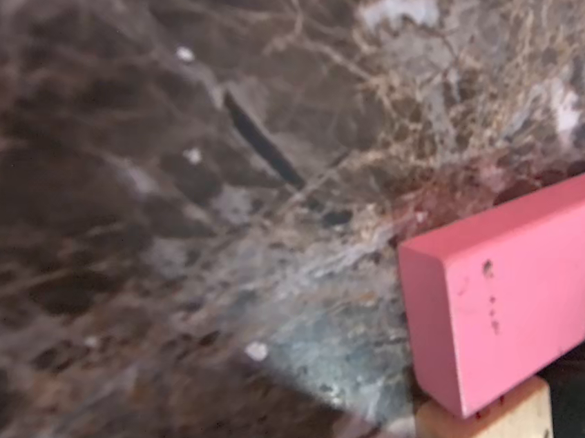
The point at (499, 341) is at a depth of 0.076 m.
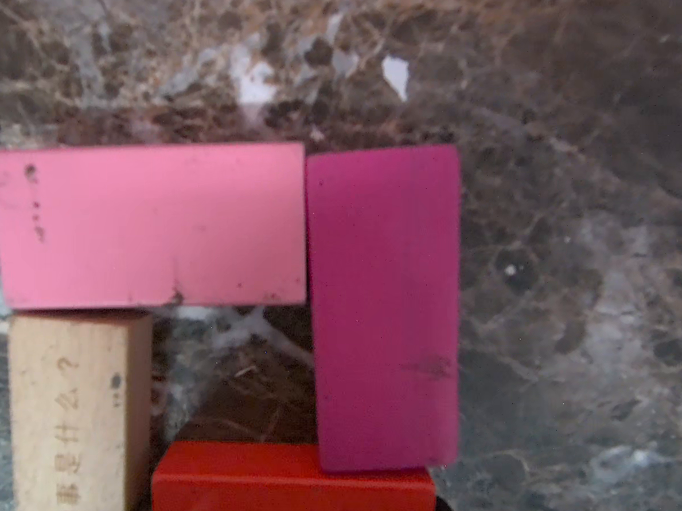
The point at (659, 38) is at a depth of 0.095 m.
